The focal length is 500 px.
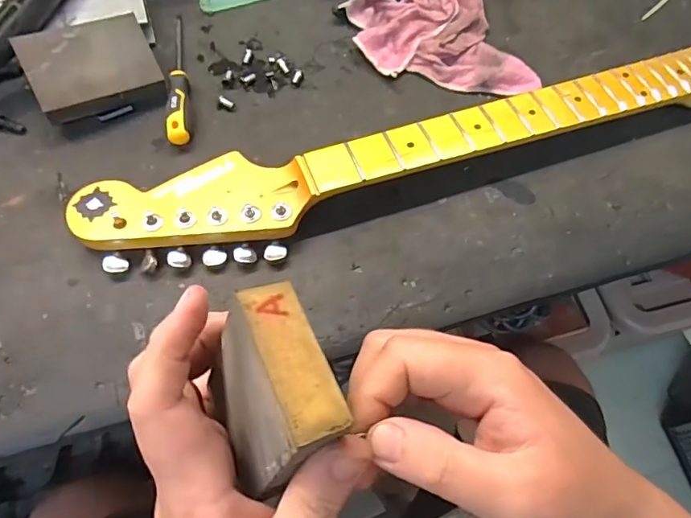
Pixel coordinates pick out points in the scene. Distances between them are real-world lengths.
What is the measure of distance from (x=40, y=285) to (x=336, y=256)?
0.22 m

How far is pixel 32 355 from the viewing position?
0.36m

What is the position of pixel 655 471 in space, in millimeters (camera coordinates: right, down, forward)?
(685, 470, 1078)

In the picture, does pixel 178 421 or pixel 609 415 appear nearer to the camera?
pixel 178 421

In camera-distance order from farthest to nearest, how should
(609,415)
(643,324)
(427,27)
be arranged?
(609,415) → (643,324) → (427,27)

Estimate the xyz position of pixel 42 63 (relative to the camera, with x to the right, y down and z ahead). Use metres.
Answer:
(-0.248, -0.161, 0.419)

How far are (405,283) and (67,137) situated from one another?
0.32 m

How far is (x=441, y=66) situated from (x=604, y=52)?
0.18 meters

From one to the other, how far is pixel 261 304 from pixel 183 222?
0.19m

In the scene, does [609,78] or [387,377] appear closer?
[387,377]

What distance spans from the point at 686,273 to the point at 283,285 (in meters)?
0.85

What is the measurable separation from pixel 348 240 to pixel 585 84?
0.26 meters

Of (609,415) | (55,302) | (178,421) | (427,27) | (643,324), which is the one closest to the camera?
(178,421)

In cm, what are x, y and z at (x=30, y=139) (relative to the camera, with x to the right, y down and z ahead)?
(-27.2, -10.3, 44.1)

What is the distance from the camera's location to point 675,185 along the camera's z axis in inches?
16.93

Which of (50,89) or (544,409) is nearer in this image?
(544,409)

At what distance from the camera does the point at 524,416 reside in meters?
0.21

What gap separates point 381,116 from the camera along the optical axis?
1.506ft

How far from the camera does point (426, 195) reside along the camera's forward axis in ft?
1.42

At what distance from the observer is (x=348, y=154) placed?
0.40m

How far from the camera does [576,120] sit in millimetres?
417

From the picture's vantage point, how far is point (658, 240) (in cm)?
41.6

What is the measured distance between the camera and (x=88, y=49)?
0.43m
